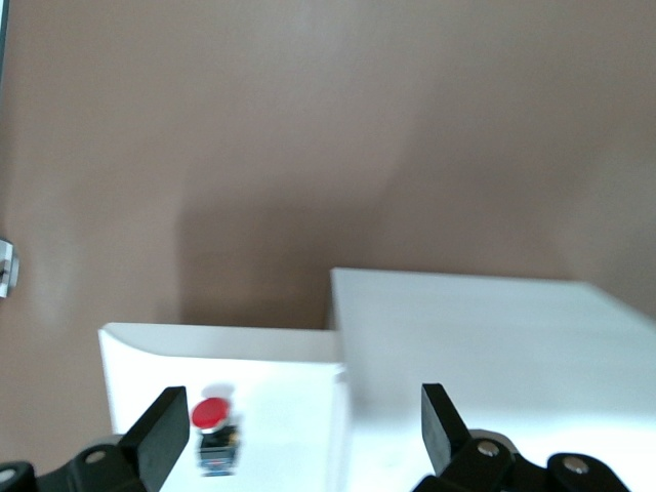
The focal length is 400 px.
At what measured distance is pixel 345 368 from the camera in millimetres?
314

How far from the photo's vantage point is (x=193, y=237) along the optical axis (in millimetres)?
506

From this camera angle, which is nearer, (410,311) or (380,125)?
(410,311)

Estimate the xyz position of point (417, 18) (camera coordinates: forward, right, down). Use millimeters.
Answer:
(440, 98, -256)

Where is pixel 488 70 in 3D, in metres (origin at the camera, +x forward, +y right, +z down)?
(0.461, 0.185, -0.208)

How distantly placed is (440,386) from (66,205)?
512 millimetres

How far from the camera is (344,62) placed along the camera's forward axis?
1.479 feet

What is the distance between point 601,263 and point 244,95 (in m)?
0.522

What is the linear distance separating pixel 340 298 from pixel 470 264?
0.208 meters

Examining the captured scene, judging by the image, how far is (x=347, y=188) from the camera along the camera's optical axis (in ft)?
1.628

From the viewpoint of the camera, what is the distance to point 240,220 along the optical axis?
50.2 cm

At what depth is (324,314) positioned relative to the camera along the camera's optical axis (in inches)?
21.49

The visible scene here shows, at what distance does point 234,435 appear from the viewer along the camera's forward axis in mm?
417

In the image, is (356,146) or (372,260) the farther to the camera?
(372,260)

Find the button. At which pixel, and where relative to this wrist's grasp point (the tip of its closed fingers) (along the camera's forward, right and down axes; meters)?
[214, 433], offset (0.237, -0.107, 0.129)

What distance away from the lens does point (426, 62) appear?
455 mm

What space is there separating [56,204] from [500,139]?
21.78 inches
